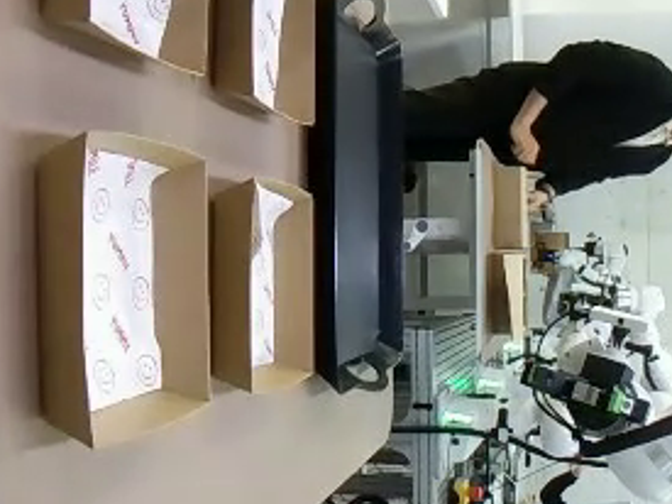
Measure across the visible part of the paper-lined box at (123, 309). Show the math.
Real size ≈ 15.8 cm
Edge pixels: (123, 135), (123, 439)
Size in pixels = 439 - 135 = 304 px
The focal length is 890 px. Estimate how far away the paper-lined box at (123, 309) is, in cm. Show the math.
Depth = focal length × real size / size in pixels = 890 × 15.8 / 304 = 46.3 cm
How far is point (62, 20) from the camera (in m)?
0.388
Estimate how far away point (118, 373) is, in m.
0.464
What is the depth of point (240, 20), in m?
0.573
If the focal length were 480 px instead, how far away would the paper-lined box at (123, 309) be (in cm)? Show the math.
Depth = focal length × real size / size in pixels = 480 × 15.8 / 304 = 24.9 cm
